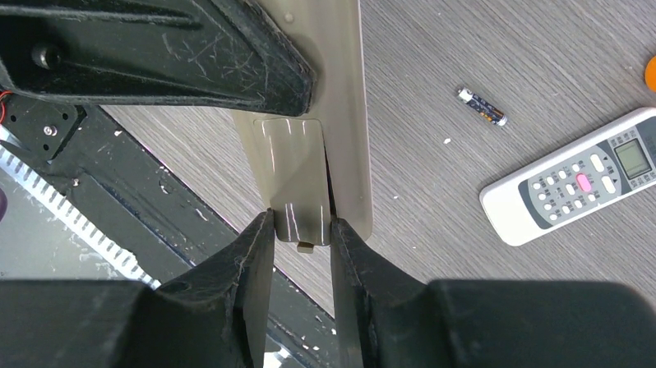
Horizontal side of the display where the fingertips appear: left
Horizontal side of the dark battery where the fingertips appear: left
